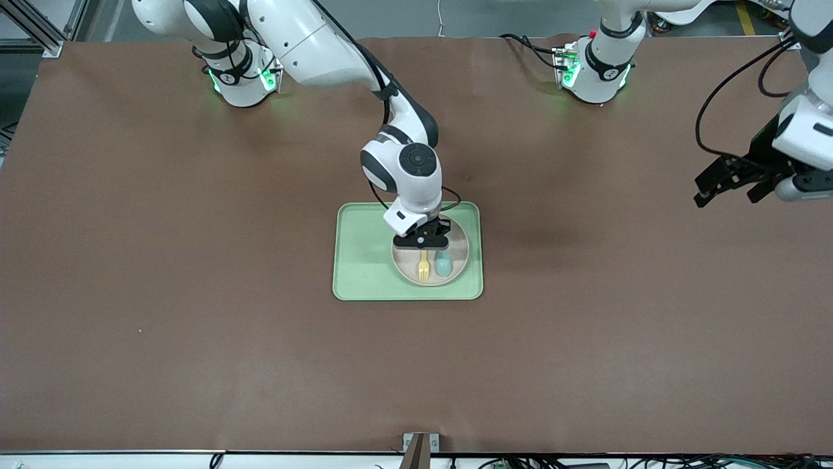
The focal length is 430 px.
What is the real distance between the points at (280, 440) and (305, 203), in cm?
59.5
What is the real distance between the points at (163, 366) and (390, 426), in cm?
57.0
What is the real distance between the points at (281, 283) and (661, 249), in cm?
99.6
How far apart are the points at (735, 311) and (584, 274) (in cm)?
36.8
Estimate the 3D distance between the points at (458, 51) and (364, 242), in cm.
69.4
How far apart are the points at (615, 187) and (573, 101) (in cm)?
29.8
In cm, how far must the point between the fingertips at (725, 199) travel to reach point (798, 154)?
20.7
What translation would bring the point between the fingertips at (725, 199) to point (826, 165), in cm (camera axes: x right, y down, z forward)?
-3.1, -2.2, -20.4
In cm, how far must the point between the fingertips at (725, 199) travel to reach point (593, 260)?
44.3
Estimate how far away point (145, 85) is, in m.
1.339
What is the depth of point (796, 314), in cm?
104.9
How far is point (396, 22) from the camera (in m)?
2.501
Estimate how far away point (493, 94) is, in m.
1.308
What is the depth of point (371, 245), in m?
1.139
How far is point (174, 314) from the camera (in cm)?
108.5
